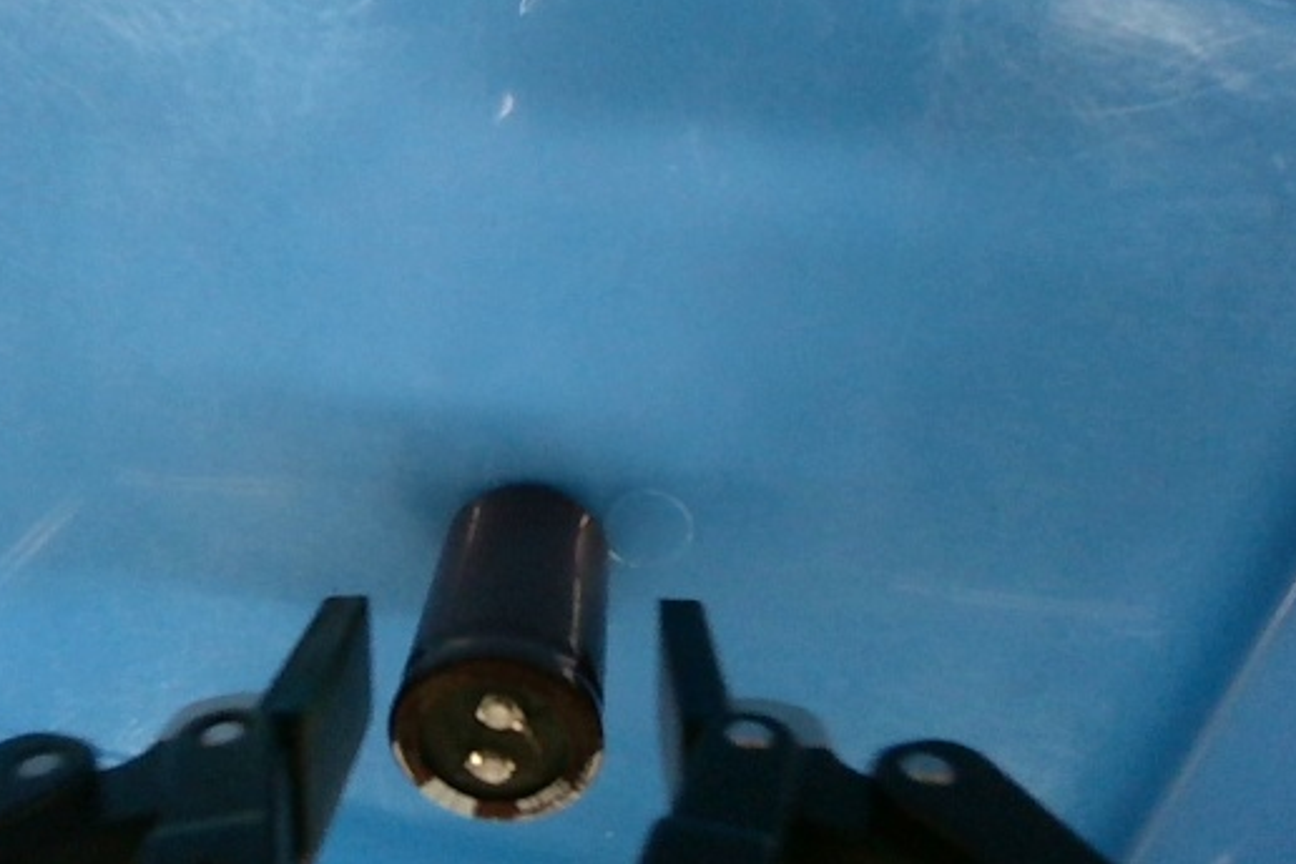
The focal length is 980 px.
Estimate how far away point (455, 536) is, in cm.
16.4
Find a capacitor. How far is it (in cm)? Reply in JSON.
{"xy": [506, 631], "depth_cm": 13.3}
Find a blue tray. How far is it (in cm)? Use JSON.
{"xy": [815, 207], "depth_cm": 15.1}
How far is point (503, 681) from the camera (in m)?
0.128
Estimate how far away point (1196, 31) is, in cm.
13.9
